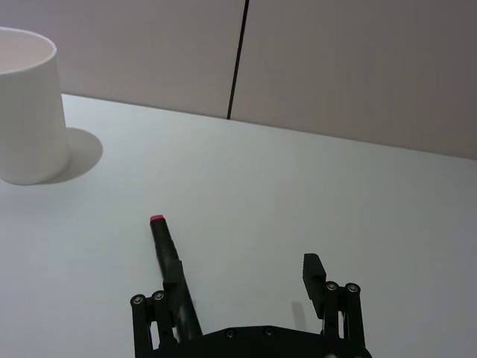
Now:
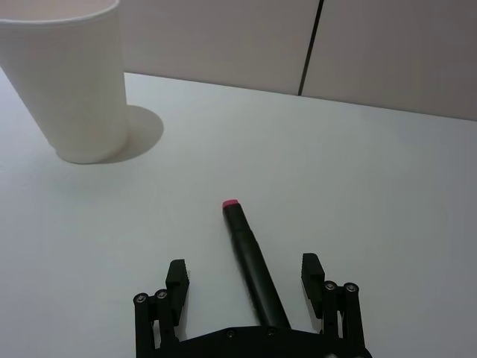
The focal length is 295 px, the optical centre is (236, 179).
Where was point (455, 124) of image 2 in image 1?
[348, 143]
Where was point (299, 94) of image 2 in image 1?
[228, 117]
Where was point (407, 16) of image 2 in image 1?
[306, 59]
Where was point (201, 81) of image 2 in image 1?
[139, 104]
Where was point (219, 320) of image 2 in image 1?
hidden
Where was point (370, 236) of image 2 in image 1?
[274, 237]
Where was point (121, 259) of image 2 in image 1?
[64, 269]
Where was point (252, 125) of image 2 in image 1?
[183, 146]
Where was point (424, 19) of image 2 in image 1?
[319, 62]
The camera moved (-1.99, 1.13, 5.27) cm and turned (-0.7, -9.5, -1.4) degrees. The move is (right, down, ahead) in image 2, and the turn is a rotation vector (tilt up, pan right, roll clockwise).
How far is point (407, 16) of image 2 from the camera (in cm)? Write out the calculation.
Same point in image 1: (306, 59)
Lens distortion: small
Corrected for the turn = (306, 59) rotated by (0.7, 9.5, 1.4) degrees = (364, 50)
Parallax in x = 364 - 407 = -43 px
Pixels from centre = 364 - 236 = 128 px
Depth = (focal length * move right - pixels from centre * move ahead) / parallax = (295 * (-1.99) - 128 * 5.27) / (-43) = (-587.05 - 674.56) / (-43) = -1261.61 / (-43) = 29.3 cm
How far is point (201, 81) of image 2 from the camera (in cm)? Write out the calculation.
Same point in image 1: (139, 104)
Lens distortion: small
Corrected for the turn = (139, 104) rotated by (0.7, 9.5, 1.4) degrees = (192, 101)
Parallax in y = 101 - 81 = 20 px
Pixels from centre = 101 - 179 = -78 px
Depth = (focal length * move down - pixels from centre * move ahead) / parallax = (295 * 1.13 - (-78) * 5.27) / 20 = (333.35 - (-411.06)) / 20 = 744.41 / 20 = 37.2 cm
